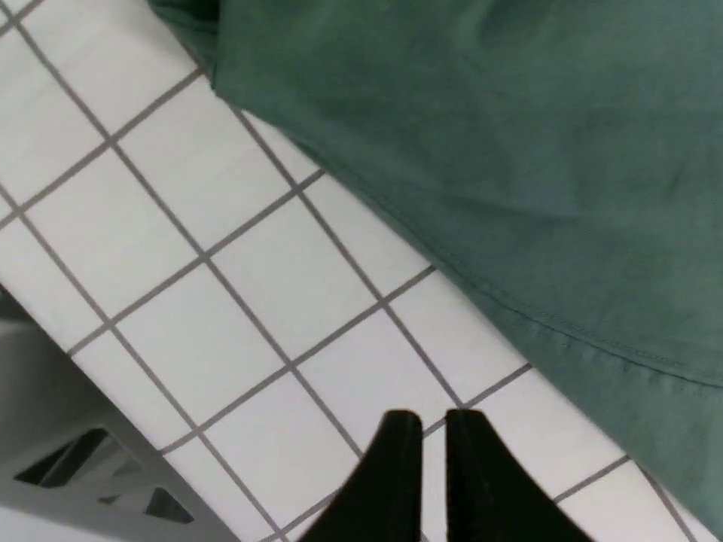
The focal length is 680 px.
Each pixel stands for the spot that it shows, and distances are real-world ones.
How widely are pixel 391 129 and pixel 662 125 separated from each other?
0.281 feet

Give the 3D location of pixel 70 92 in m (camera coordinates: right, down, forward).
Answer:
(-0.091, -0.056, 0.225)

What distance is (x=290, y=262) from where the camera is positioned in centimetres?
23.1

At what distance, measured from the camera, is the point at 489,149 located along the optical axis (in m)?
0.214

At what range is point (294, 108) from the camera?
209mm

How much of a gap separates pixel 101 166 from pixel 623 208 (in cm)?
16.9

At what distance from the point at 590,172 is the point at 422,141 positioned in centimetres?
5.5

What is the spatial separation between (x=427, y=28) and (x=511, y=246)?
2.86 inches

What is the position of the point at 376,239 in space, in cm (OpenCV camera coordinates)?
(0.5, -1.0, 22.8)

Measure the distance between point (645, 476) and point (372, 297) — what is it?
0.118 m

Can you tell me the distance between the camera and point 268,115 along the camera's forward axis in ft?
0.691

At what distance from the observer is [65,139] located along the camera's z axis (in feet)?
0.748

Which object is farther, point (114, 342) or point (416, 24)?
point (114, 342)

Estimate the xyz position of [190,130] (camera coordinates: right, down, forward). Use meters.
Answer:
(-0.054, -0.045, 0.225)

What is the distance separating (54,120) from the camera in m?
0.227

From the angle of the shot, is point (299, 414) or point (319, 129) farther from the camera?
point (299, 414)

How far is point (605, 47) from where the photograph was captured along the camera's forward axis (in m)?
0.208

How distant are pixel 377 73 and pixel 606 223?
0.087 metres

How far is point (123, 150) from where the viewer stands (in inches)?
8.96

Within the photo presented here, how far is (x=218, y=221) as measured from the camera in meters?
0.230
